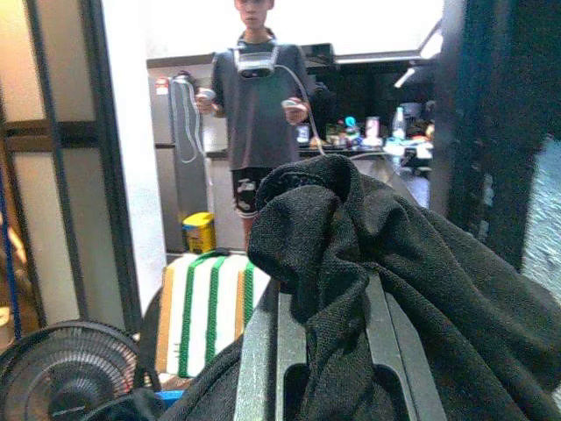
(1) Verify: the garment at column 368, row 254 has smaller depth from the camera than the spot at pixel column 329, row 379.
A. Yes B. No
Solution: B.
